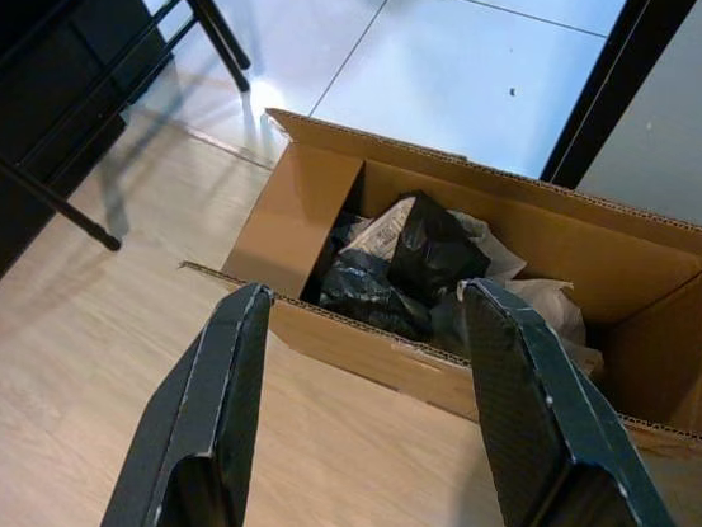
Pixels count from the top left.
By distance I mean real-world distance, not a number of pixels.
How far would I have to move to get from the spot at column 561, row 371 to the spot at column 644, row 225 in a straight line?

40.6 centimetres

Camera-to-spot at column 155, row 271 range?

86.3 centimetres

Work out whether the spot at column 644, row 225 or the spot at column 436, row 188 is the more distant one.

the spot at column 436, row 188

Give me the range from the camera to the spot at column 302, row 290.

49.9 centimetres

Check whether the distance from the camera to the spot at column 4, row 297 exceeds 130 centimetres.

no

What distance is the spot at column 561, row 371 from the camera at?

7.8 centimetres

